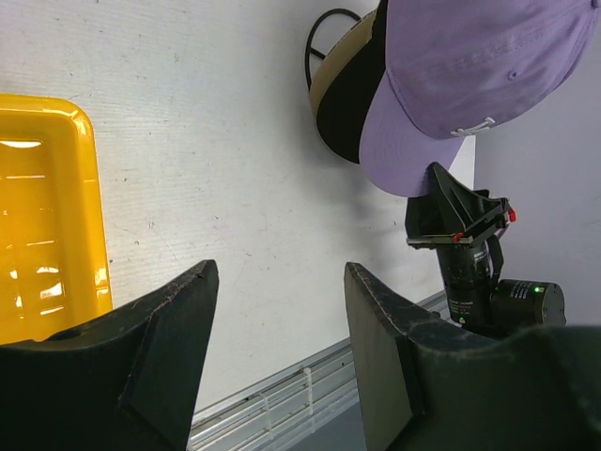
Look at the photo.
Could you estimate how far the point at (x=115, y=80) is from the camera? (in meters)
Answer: Roughly 0.300 meters.
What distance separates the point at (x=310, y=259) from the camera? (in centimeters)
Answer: It's 46.7 centimeters away.
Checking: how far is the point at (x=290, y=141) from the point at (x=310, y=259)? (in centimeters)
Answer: That's roughly 14.8 centimeters.
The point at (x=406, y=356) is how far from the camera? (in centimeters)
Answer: Depth: 6.5 centimeters.
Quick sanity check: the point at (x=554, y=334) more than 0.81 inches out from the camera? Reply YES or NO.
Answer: YES.
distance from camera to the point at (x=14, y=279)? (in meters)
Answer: Depth: 0.268 meters.
